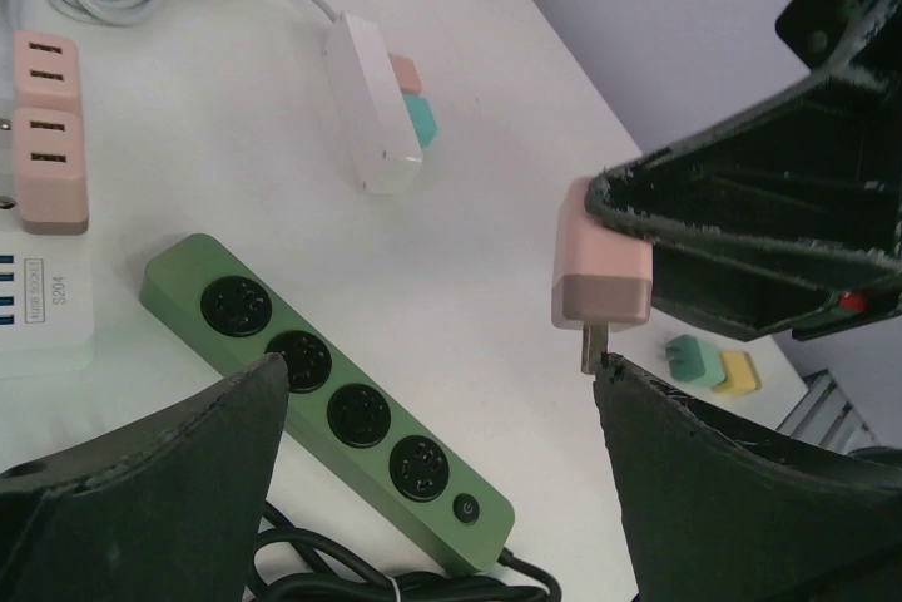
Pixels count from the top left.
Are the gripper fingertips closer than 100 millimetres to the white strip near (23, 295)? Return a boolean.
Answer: False
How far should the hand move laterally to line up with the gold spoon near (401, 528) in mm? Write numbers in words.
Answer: Can't see any gold spoon.
